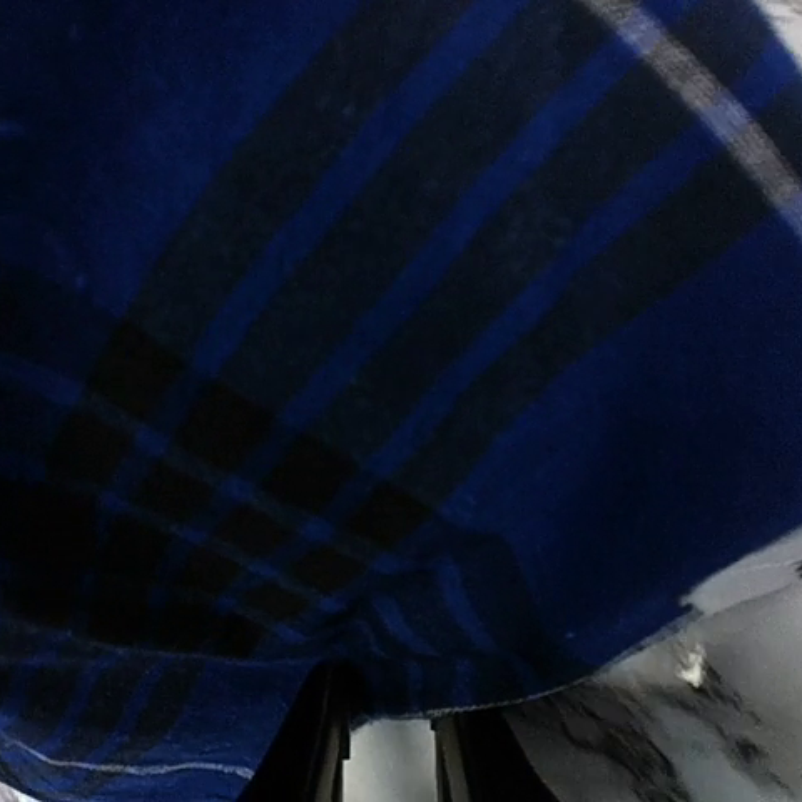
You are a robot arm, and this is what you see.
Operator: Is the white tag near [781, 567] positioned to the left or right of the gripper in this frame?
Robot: Right, judging by the image.
